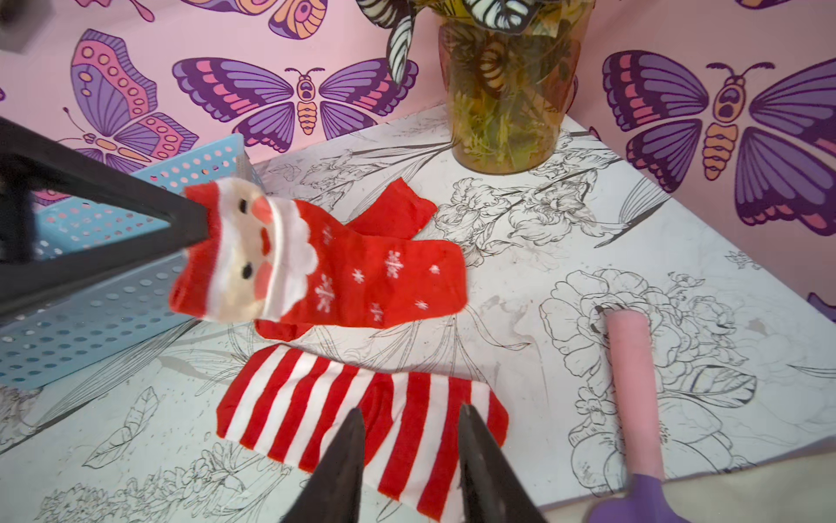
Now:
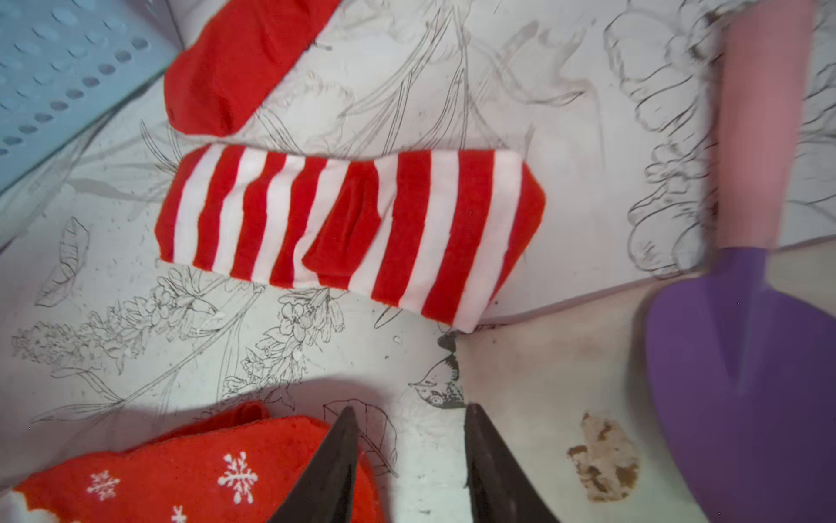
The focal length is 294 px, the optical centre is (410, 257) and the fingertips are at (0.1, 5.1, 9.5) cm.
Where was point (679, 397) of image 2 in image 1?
out of view
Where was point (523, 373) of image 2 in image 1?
out of view
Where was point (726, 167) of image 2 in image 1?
[623, 411]
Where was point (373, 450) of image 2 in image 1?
out of view
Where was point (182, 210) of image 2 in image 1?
[245, 394]
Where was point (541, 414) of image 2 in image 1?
out of view
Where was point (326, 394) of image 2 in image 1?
out of view
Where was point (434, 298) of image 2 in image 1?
[427, 495]
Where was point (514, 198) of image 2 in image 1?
[484, 418]
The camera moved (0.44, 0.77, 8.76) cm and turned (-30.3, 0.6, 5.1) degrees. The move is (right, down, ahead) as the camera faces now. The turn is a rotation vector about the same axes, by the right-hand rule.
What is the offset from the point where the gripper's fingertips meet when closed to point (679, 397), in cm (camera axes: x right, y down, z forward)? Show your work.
Same point in image 1: out of view, so can't triangulate
Estimated depth ≈ 11.2 cm
Right of the camera ≈ 10.3 cm
Down from the camera ≈ 5.0 cm
Offset = (right, down, depth) − fingertips = (10.3, 5.0, 11.2) − (0.1, 5.1, 9.5) = (10.2, -0.1, 1.7) cm
Would the fingertips close on that exact spot? no
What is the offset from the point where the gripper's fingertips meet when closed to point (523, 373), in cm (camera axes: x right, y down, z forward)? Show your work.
Same point in image 1: out of view, so can't triangulate
Estimated depth ≈ 13.6 cm
Right of the camera ≈ 5.2 cm
Down from the camera ≈ 5.0 cm
Offset = (right, down, depth) − fingertips = (5.2, 5.0, 13.6) − (0.1, 5.1, 9.5) = (5.1, -0.1, 4.1) cm
Would the fingertips close on that exact spot? no
